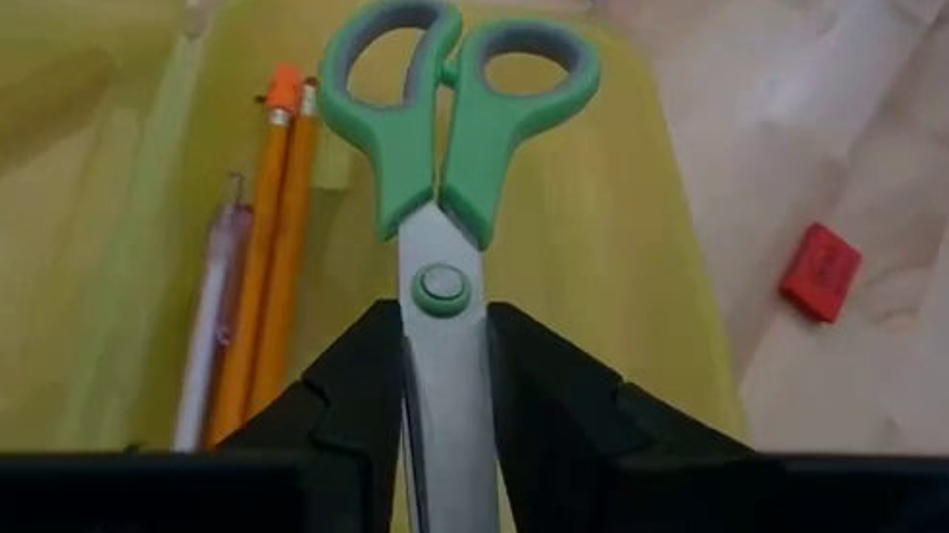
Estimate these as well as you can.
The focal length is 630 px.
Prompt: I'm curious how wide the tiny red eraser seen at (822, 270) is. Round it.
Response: 1 inch

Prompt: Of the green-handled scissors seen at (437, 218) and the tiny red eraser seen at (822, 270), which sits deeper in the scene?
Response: The tiny red eraser

